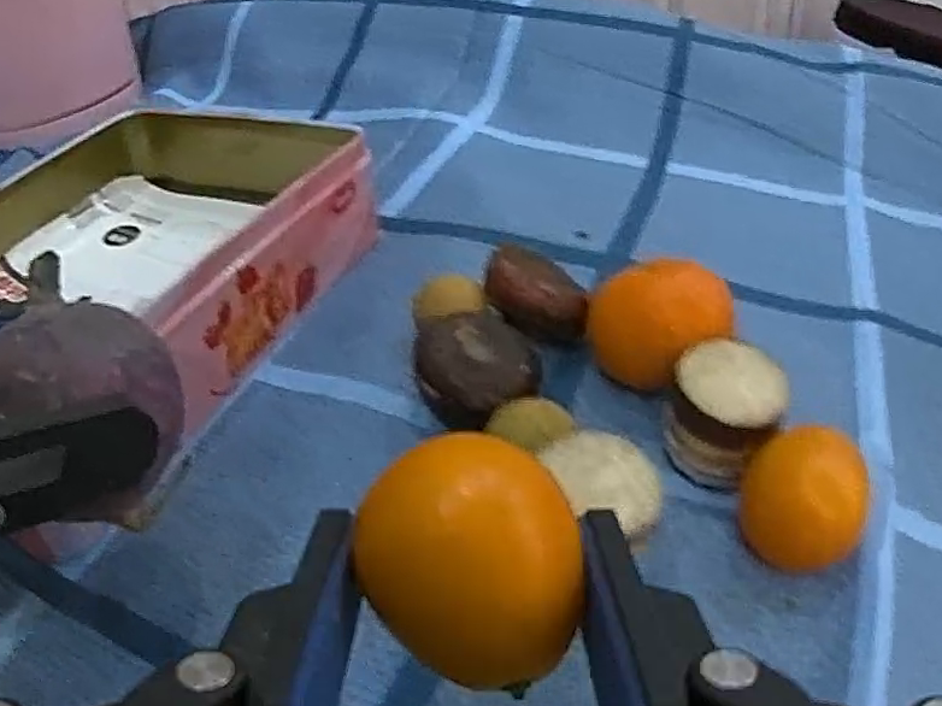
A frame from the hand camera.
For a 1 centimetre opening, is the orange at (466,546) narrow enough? No.
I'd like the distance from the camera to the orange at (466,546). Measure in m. Approximately 0.098 metres.
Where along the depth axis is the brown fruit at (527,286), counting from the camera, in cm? The camera is 23.7 centimetres from the brown fruit at (527,286).
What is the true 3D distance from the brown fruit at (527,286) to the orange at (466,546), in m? The distance is about 0.148 metres.
